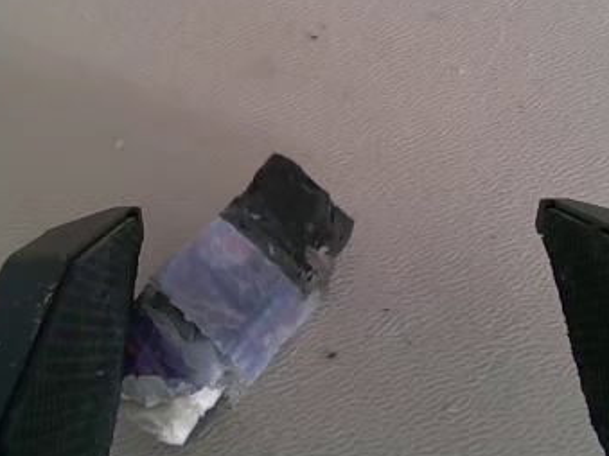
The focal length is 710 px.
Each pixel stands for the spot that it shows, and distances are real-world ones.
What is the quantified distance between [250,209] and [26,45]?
0.197ft

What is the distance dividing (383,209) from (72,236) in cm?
5.3

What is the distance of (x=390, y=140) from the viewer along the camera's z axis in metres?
0.12

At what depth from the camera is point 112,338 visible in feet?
0.30

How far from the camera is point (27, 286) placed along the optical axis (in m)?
0.07

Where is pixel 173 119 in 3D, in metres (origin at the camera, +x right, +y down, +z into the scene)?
(-0.023, -0.019, 0.124)

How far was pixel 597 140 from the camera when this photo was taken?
12.5 centimetres

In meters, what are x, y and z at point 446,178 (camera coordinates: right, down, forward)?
(0.024, -0.009, 0.121)

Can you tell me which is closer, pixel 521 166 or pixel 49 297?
pixel 49 297

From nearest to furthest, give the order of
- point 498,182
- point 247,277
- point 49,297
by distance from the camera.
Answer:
point 49,297, point 247,277, point 498,182

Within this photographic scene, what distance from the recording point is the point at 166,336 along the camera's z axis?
0.312ft

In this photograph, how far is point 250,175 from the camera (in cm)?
12.1

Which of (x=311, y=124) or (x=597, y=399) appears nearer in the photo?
(x=597, y=399)

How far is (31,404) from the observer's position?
6.3 centimetres

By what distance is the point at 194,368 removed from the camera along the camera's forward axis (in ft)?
0.31

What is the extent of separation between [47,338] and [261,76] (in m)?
0.07

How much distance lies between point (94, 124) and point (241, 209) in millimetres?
38

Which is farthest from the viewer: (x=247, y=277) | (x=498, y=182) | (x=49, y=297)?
(x=498, y=182)

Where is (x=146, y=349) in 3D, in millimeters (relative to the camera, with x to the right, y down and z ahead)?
(-21, 16, 95)

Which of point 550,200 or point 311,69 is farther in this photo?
point 311,69

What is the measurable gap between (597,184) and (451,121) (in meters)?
0.03

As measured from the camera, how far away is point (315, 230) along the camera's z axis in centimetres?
10.4
